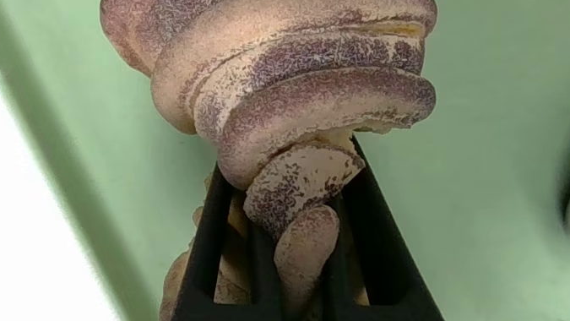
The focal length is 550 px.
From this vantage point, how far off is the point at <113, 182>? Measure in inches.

6.7 in

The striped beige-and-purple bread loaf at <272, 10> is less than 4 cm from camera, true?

No

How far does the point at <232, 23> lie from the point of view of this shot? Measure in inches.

3.9 in

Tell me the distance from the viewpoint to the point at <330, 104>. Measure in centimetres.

9.9 cm

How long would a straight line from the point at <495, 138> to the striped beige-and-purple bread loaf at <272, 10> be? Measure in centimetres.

10.3 cm

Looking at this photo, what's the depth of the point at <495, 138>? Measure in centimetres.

17.5 cm

